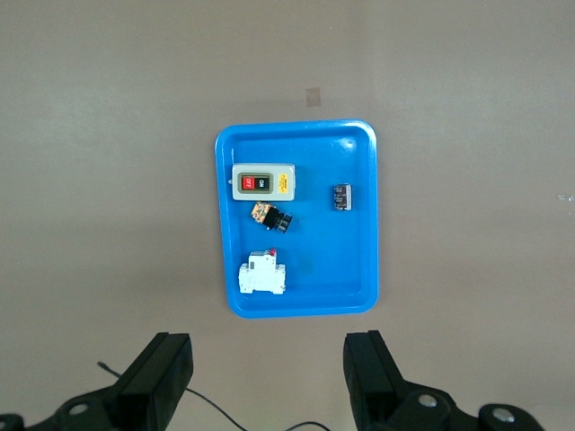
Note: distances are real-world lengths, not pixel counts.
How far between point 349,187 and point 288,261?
17.3 centimetres

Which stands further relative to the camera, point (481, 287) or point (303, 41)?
point (481, 287)

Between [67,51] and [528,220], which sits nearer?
[67,51]

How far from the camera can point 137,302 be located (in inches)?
25.37

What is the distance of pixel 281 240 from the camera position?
624 mm

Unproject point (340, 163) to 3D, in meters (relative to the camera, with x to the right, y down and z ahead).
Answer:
(0.086, -0.096, 0.601)

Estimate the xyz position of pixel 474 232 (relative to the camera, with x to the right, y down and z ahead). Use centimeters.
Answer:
(33.1, 2.3, 62.1)

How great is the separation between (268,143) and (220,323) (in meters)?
0.343

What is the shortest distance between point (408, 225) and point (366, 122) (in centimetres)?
19.8

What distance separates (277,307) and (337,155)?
287 mm

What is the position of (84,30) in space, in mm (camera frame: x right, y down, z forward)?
(-339, -310, 566)

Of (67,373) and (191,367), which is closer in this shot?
(191,367)

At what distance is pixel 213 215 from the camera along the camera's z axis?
617 mm

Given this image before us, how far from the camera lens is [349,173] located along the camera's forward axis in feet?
1.980

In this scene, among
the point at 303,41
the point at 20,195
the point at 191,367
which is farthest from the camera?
the point at 20,195

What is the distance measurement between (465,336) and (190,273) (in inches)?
20.88

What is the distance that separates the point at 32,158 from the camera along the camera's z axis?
0.601 m

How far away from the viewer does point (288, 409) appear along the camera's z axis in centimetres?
68.2

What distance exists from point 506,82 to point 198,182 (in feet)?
1.802

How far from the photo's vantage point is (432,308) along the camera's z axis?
0.646m

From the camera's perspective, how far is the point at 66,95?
58.3cm

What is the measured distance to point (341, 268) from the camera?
63.3 centimetres

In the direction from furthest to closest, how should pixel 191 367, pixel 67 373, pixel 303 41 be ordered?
pixel 67 373 > pixel 303 41 > pixel 191 367
